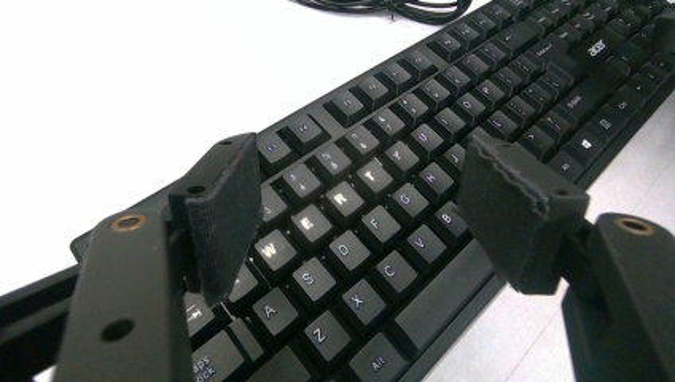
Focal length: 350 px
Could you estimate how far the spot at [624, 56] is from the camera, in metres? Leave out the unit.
0.237
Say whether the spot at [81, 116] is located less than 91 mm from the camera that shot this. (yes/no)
no
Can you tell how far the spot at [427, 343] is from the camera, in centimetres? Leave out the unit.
13.2
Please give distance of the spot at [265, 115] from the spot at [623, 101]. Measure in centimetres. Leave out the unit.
21.7
